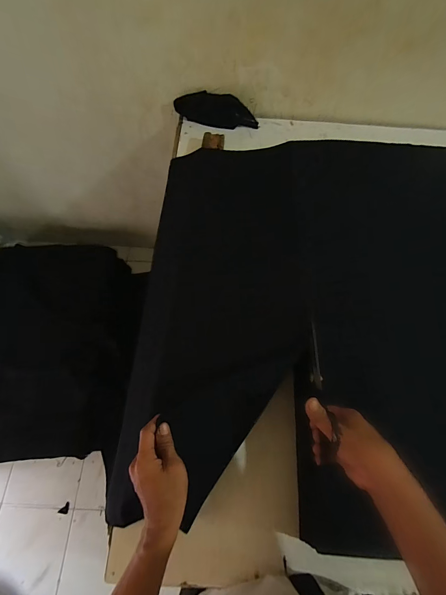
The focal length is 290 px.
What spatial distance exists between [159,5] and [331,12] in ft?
1.54

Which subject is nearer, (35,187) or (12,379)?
(12,379)

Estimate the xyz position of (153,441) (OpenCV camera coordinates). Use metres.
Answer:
(-0.104, 0.216, 0.433)

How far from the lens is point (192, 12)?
792 millimetres

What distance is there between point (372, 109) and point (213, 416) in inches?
43.44

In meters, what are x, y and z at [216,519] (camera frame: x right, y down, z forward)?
(-0.011, 0.393, 0.513)

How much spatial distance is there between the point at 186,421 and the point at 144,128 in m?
1.02

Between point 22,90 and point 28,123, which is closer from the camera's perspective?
point 22,90

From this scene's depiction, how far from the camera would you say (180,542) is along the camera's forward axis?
491mm

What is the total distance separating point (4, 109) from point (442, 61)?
1.48m

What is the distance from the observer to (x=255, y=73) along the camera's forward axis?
897 millimetres

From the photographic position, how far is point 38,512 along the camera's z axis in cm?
118.6

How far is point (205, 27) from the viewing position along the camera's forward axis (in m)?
0.81

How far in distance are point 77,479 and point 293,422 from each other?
1.12 meters

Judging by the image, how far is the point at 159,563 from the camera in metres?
0.37

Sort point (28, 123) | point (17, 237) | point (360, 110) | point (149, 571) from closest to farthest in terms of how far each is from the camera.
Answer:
point (149, 571)
point (360, 110)
point (28, 123)
point (17, 237)

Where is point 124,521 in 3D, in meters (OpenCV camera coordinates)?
(-0.165, 0.376, 0.486)

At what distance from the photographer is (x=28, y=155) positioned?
4.208 feet

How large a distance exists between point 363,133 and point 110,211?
120.2 cm

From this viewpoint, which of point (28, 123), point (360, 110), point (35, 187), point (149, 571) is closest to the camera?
point (149, 571)

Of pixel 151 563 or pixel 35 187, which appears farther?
pixel 35 187

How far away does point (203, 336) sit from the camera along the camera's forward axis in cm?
56.7

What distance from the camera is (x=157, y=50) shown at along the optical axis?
87.0cm
